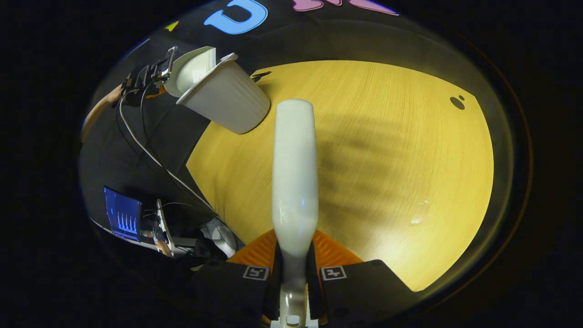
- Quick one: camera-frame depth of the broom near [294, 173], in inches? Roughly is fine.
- 4 inches
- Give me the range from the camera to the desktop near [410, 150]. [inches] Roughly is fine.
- 8 inches
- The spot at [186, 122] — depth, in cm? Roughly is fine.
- 67 centimetres
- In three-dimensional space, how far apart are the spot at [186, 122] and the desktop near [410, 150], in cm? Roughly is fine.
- 101 centimetres
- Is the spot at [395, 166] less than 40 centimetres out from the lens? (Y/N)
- Y
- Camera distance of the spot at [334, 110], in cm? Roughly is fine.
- 30 centimetres
